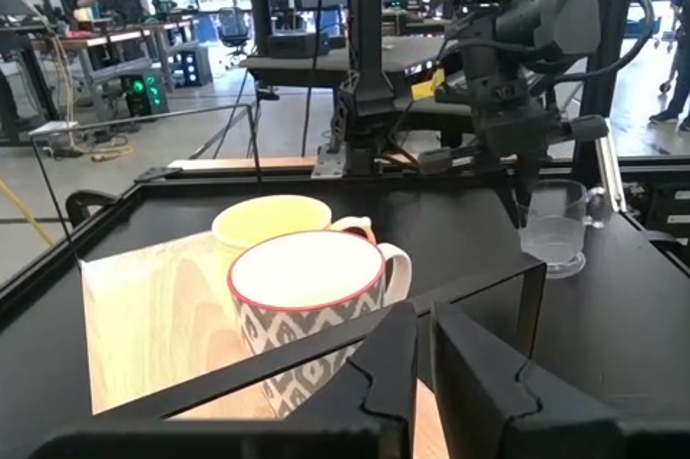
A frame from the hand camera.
1. Sideways adjustment for the mug at (309, 283)? Report lengths in mm.
left: 47
2. i need the depth for the mug at (309, 283)
Report lengths in mm. Number only.
238
3. tool tip to the handle at (400, 277), distance please
Report lengths in mm. Number only.
183
